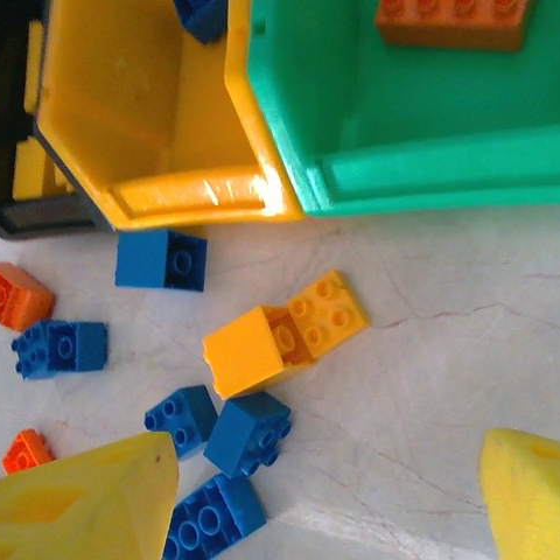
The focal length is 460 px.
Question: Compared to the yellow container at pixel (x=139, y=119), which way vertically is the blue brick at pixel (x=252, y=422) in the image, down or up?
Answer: down

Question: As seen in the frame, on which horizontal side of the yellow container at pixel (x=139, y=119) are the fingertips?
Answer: right

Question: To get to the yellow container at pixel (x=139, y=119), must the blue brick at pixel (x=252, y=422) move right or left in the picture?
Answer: left

